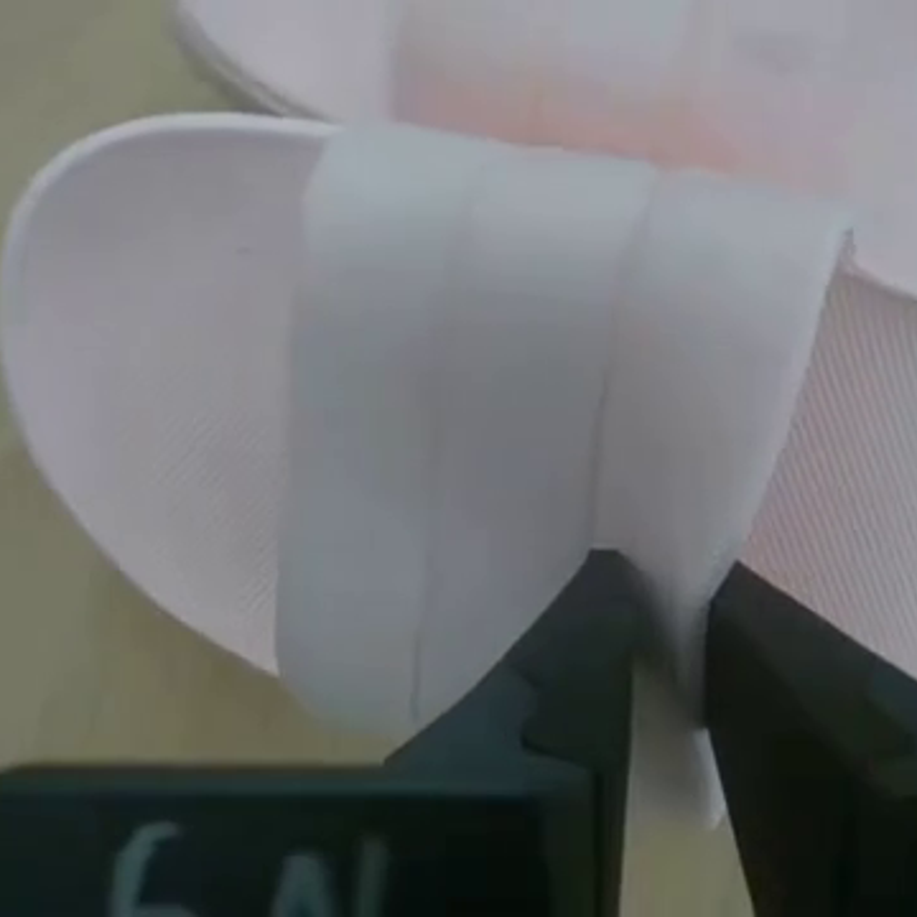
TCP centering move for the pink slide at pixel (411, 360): Left by 30 millimetres / up by 31 millimetres.
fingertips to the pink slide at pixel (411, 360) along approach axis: 6 millimetres.
